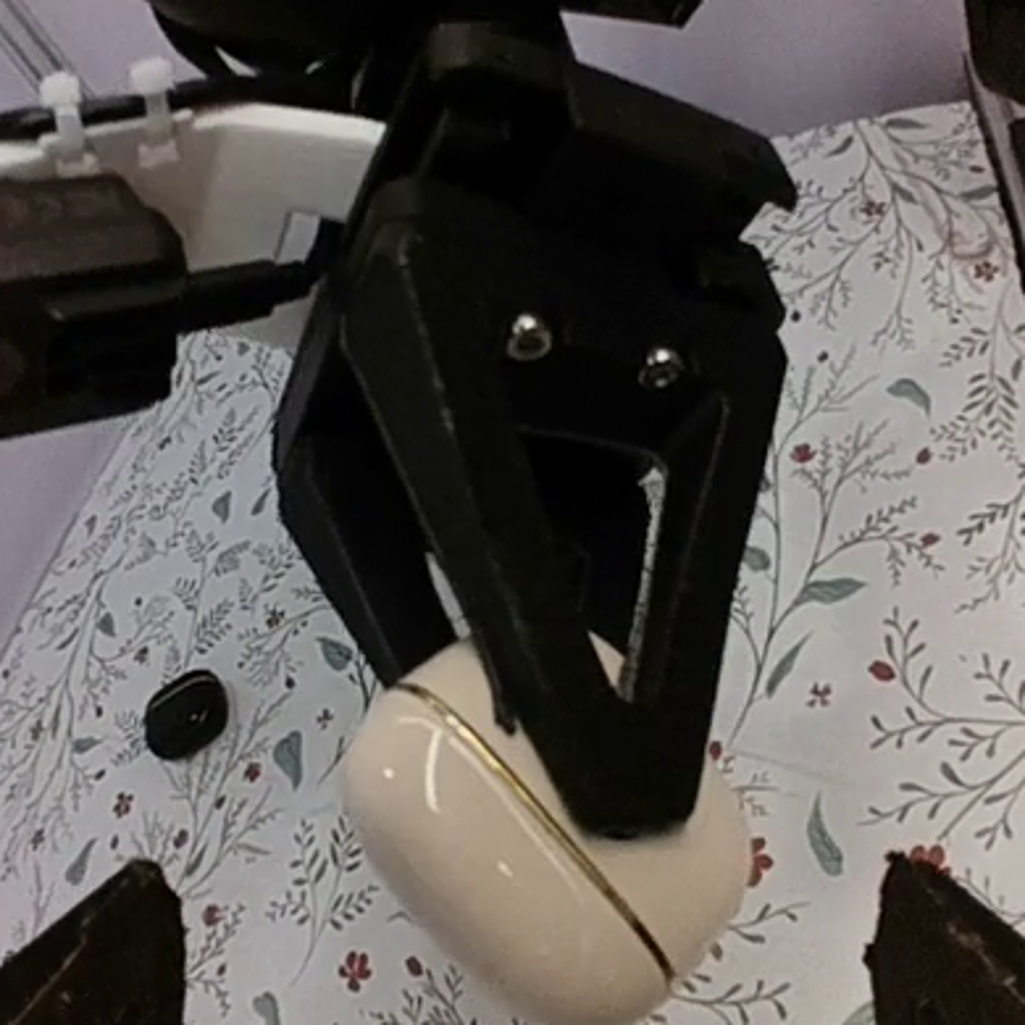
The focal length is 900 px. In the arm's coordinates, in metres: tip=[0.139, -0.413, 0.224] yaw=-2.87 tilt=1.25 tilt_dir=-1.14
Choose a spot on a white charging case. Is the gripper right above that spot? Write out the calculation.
White charging case: at (576, 923)
Where the gripper would land: (528, 917)
Error right in the image ≈ 0.005 m
Error up in the image ≈ -0.001 m
Image right, in the arm's axes = (cos(yaw), sin(yaw)) = (cos(-2.87), sin(-2.87)) = (-0.963, -0.268)
Image up, in the arm's axes = (-sin(yaw), cos(yaw)) = (0.268, -0.963)
Move = error right * image right + error up * image up = 0.005 * (-0.963, -0.268) + (-0.001) * (0.268, -0.963) = (-0.005, 0.000) m
Goal = tip + move = (0.139, -0.413) + (-0.005, 0.000) = (0.134, -0.413) m
Length of the move = sqrt((-0.005)^2 + 0.000^2) = 0.005 m
Lined up (within 0.02 m)? 0.005 < 0.02, so yes
